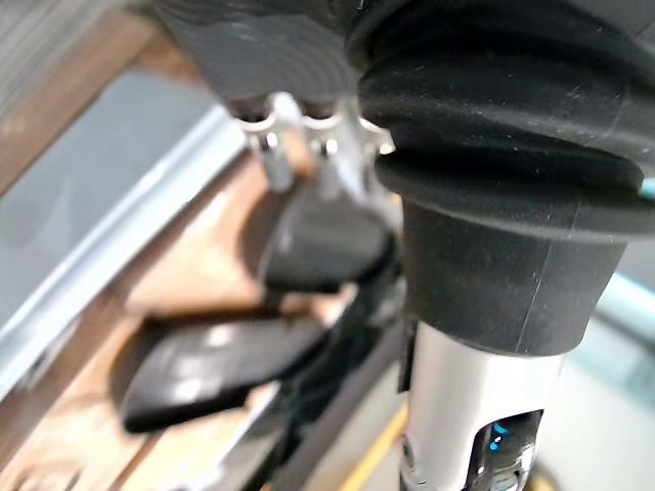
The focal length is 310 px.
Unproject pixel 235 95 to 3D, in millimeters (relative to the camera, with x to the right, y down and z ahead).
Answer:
(-26, -42, 81)

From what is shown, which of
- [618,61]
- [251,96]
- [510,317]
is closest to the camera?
[618,61]

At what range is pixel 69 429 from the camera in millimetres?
318

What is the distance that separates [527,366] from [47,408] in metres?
0.404

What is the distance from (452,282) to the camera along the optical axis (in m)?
0.063

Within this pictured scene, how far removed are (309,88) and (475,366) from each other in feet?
0.247

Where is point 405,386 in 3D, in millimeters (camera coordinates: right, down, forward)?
(21, 39, 94)

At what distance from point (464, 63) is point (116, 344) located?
36.9 cm

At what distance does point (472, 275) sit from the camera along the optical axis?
0.061m

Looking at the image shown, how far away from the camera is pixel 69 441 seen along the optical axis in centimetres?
32.7

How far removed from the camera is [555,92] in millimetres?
39

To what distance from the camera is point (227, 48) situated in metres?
0.062

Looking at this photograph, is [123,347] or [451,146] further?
[123,347]

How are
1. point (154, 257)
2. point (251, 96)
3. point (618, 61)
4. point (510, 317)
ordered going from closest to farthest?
point (618, 61) → point (510, 317) → point (251, 96) → point (154, 257)

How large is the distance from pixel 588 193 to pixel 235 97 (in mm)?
84

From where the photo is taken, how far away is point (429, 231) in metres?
0.062

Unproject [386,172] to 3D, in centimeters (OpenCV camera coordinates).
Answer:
(1.0, -1.7, 6.1)

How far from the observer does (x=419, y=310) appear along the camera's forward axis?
72 mm

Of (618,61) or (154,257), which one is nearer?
(618,61)

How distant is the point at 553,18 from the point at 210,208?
290 millimetres

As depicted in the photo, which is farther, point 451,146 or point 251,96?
point 251,96

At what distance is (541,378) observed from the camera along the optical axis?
0.069 m
